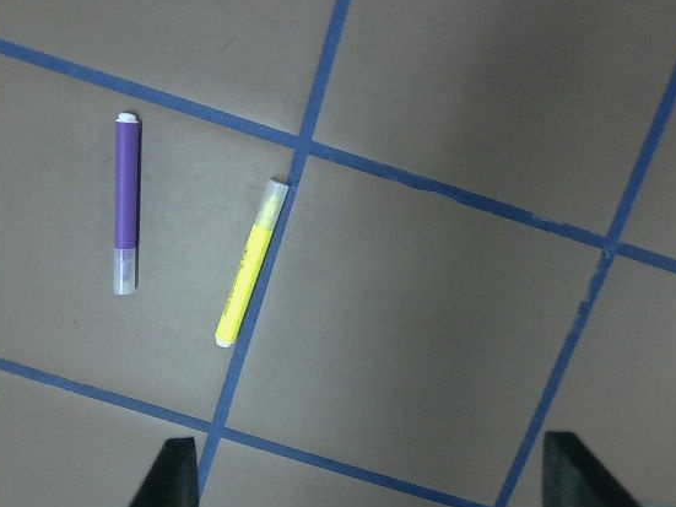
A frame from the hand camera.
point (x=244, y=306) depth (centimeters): 43.0
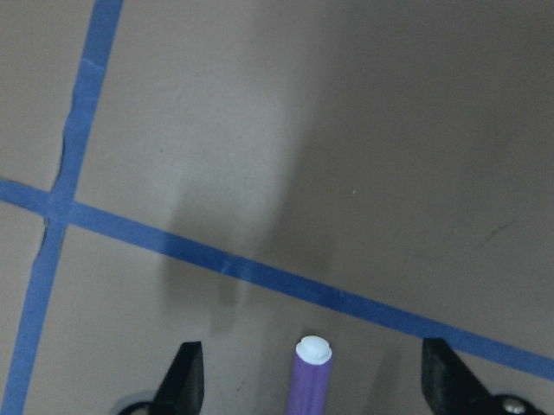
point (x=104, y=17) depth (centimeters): 14.7
